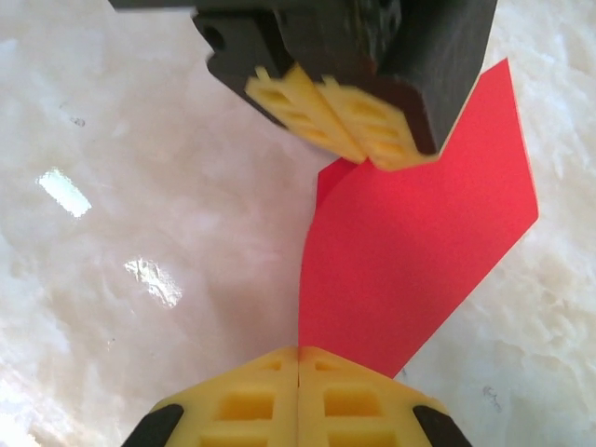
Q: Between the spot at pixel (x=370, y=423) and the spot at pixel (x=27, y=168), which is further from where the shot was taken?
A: The spot at pixel (x=27, y=168).
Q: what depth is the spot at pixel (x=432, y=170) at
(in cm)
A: 17.1 cm.
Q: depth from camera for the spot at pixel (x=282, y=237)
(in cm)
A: 16.9 cm.
